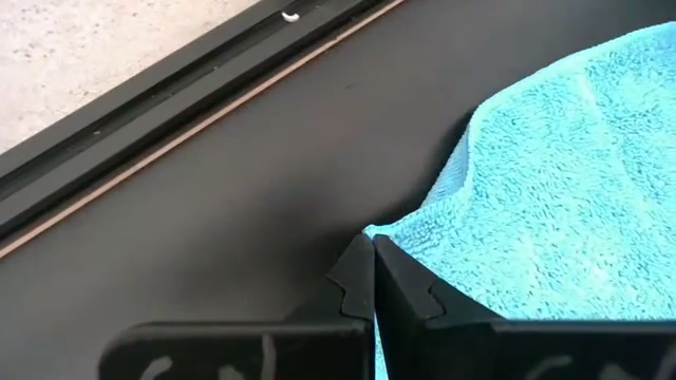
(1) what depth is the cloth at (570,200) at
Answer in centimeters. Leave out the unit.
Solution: 14.9
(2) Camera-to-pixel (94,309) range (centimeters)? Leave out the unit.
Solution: 13.1
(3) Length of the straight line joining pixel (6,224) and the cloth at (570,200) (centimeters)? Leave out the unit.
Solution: 22.6
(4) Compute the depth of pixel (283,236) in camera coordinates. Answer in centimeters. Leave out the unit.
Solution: 14.2
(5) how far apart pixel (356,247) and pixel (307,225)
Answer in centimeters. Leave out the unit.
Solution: 5.2
